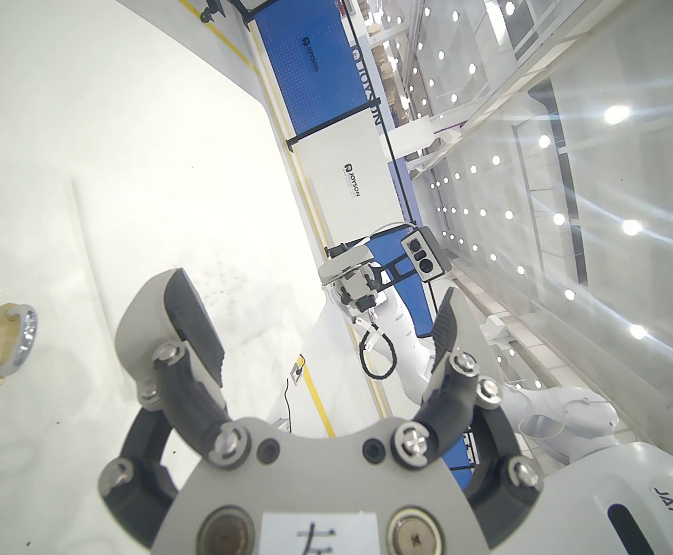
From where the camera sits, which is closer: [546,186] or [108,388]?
[108,388]

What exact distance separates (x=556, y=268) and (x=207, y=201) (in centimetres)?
589.2

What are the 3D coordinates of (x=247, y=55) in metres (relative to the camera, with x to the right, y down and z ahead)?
(-0.769, -2.142, 2.316)

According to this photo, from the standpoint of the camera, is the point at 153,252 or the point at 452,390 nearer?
the point at 452,390

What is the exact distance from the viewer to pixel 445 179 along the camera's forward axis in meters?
6.552

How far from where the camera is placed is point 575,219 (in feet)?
12.169

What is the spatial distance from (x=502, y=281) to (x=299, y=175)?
18.476 ft

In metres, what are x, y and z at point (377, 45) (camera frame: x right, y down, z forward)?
(1.042, -4.850, 4.998)

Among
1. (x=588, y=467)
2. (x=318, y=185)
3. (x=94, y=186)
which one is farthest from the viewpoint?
(x=318, y=185)

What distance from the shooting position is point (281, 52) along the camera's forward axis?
2491 mm

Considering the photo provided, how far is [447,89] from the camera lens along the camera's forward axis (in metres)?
5.095

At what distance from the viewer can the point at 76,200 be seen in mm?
198

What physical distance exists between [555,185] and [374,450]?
217.33 inches

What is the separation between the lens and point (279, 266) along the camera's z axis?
0.528 m

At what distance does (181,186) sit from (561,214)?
549.5cm

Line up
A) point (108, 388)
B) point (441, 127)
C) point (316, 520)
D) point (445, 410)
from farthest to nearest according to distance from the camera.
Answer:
point (441, 127) → point (108, 388) → point (445, 410) → point (316, 520)

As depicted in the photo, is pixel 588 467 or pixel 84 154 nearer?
pixel 84 154

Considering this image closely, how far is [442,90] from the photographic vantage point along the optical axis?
526.5 centimetres

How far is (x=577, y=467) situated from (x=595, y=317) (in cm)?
535.4

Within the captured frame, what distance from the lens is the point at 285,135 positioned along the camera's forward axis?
275.4 cm

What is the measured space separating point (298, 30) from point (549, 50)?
3202 mm

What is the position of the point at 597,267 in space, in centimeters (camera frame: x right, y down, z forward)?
(415.1, -15.6, 358.1)

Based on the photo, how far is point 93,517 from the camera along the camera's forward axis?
156 mm
